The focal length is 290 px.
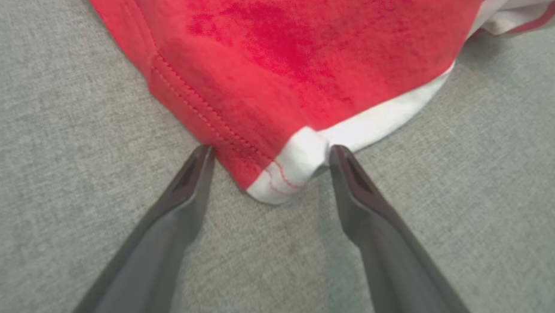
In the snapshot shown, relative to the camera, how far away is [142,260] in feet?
0.208

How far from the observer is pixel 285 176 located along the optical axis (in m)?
0.093

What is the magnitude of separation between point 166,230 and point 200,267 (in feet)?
0.074

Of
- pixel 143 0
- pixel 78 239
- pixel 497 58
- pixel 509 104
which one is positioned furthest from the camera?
pixel 497 58

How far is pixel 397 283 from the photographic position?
65 mm

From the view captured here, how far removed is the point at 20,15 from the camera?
10.7cm

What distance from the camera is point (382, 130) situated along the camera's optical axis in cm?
12.4

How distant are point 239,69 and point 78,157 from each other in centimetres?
5.9

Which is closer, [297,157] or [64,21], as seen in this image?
[297,157]

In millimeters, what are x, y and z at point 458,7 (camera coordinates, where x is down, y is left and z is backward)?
(-59, -71, -114)

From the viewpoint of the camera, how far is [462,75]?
0.167 metres

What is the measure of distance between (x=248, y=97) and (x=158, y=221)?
44 millimetres

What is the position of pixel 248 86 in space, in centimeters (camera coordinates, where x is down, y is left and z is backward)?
(-2.2, 0.9, -9.1)

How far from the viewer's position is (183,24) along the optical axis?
0.095 metres

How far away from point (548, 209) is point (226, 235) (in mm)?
158

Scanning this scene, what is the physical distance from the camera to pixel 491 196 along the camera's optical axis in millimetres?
135

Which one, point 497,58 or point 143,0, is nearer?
point 143,0
